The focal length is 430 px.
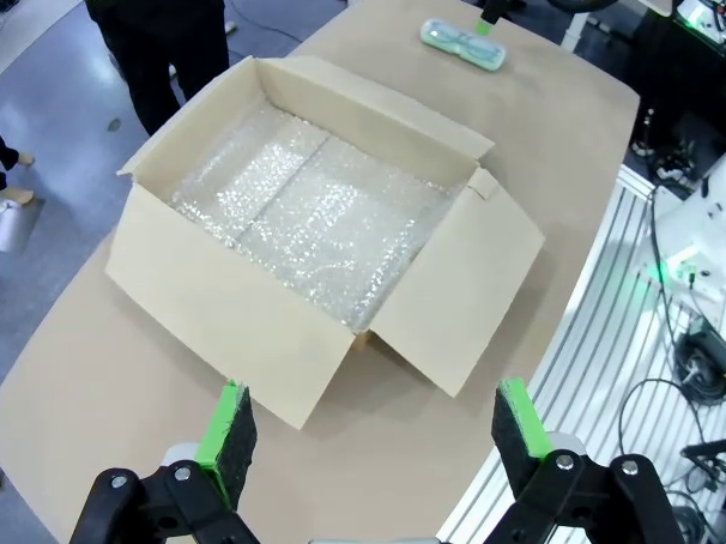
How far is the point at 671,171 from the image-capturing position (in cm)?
166.5

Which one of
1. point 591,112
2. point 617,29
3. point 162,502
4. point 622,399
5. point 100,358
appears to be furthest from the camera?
point 617,29

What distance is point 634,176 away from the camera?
821 mm

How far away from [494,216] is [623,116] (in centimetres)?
44.9

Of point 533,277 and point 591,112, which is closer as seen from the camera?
point 533,277

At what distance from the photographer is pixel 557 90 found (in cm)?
69.5

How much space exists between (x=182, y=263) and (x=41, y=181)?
1.929 meters

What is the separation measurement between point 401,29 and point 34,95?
99.41 inches

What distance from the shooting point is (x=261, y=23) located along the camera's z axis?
6.863 ft

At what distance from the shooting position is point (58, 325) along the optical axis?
1.673 feet

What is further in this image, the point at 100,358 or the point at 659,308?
the point at 659,308

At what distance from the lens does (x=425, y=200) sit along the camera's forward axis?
0.583 meters

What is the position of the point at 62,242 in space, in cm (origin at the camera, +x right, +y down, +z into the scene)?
(-131.7, -13.0, 159.2)

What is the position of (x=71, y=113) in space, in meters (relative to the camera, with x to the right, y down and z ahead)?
(-1.597, -0.875, 1.897)

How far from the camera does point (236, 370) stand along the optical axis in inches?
17.97

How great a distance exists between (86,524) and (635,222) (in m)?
0.949

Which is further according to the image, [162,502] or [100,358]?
[100,358]

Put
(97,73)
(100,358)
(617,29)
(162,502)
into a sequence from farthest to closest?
(617,29) > (97,73) > (100,358) > (162,502)

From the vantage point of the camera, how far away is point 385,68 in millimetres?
698

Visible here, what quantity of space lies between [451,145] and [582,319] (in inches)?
15.74

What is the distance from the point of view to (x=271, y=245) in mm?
551

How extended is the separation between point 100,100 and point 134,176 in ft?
6.505

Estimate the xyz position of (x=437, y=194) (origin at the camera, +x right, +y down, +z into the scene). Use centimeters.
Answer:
(10.3, -10.6, 58.5)
